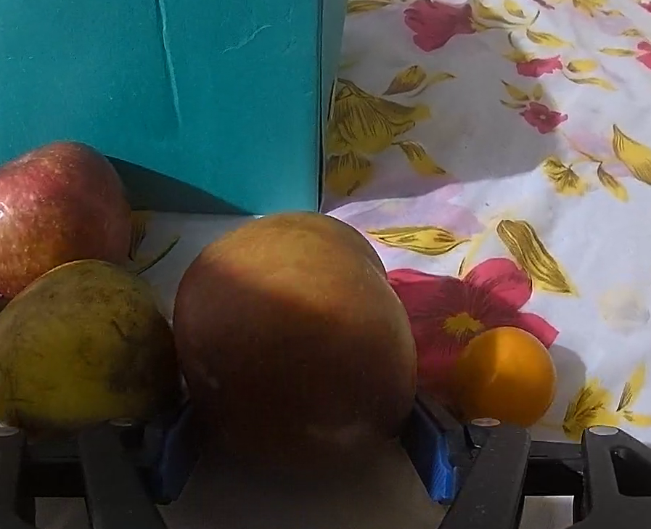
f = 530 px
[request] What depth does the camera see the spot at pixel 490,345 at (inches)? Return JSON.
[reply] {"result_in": 5.9}
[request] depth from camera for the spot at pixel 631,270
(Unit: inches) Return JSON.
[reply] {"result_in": 8.4}
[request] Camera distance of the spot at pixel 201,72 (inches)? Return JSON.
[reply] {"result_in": 6.8}
